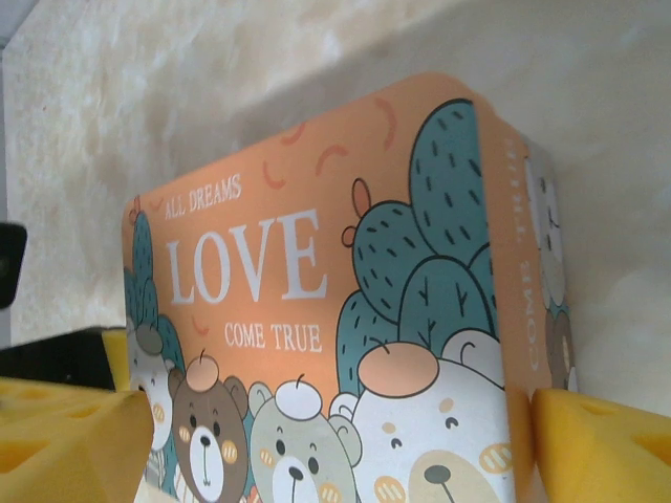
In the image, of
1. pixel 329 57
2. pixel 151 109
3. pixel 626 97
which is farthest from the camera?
pixel 151 109

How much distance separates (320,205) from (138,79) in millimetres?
307

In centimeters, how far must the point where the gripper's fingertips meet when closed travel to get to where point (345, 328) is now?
2.1

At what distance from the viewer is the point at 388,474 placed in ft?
0.321

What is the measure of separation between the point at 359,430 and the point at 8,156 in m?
0.751

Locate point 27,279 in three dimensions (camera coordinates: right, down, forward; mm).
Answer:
(-430, 33, 570)

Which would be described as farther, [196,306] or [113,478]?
[196,306]

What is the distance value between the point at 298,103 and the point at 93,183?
0.942 feet

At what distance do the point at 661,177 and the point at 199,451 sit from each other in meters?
0.177

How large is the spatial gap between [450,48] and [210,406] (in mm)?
164

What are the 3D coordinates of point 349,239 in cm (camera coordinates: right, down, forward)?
(0.4, -0.4, 10.4)

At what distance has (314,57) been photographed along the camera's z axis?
211mm

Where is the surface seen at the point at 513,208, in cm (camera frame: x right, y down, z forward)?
(4.3, -1.2, 9.9)

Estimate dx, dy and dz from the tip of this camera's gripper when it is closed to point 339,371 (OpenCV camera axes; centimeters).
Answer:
(0.0, -0.5, 1.4)

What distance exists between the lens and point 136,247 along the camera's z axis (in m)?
0.182

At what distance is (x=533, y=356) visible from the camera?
9.9cm

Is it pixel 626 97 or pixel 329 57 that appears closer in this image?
pixel 626 97

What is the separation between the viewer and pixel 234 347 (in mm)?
135

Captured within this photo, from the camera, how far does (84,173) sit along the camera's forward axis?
0.420m

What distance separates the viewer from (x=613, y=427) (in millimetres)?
72

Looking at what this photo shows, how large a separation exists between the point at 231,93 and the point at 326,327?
20.0cm

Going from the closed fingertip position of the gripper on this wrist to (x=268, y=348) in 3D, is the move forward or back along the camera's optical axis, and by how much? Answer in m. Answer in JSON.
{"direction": "forward", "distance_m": 0.031}

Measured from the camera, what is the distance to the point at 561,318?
0.418ft

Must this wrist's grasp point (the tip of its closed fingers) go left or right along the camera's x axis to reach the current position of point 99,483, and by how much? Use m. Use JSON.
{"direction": "left", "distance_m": 0.044}

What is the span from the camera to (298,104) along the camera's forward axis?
0.219 m

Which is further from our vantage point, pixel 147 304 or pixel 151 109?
pixel 151 109

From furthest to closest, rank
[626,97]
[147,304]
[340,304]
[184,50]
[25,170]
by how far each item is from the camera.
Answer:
[25,170], [184,50], [147,304], [626,97], [340,304]
